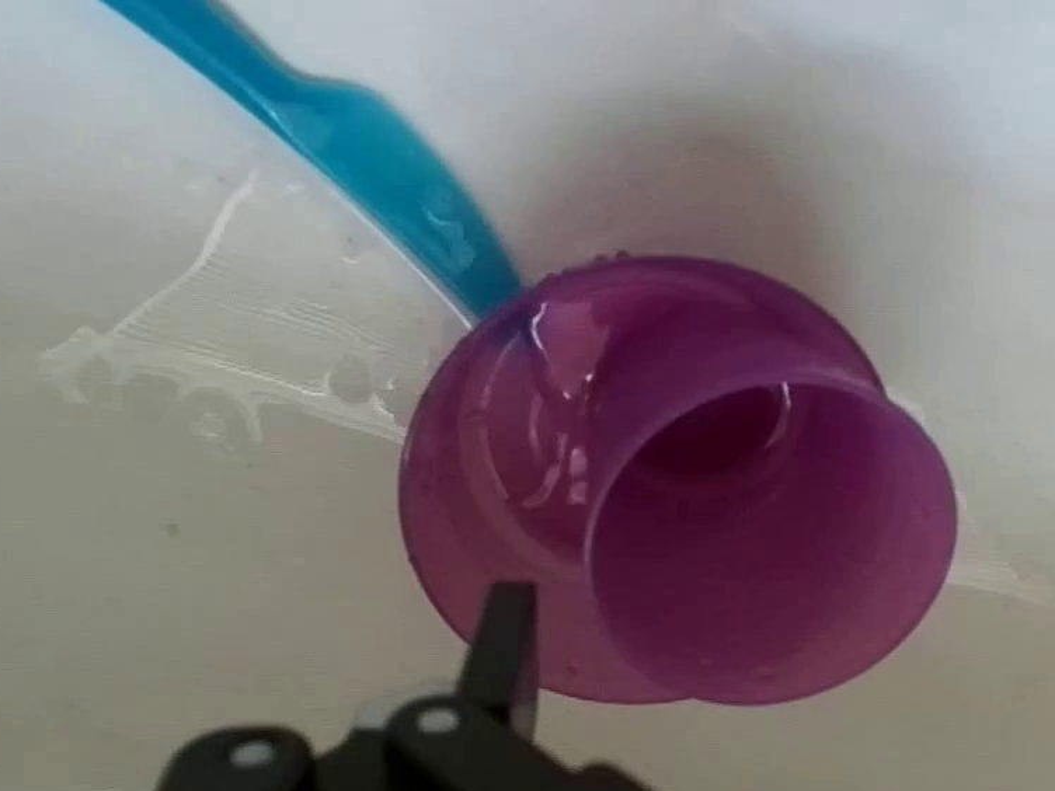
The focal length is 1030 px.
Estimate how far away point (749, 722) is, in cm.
33.9
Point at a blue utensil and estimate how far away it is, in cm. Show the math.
Location: (371, 153)
Edges: (301, 155), (360, 86)
Size in the image = sqrt((360 - 301)^2 + (155 - 86)^2) = 91 px
Physical size ≈ 2.2 cm
Depth = focal length * physical size / size in the image = 1030 * 2.2 / 91 = 24.9 cm
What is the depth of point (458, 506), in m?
0.275
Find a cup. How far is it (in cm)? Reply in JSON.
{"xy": [773, 560], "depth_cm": 26.9}
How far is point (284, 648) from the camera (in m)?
0.318
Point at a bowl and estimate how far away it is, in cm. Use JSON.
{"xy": [466, 535], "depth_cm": 27.5}
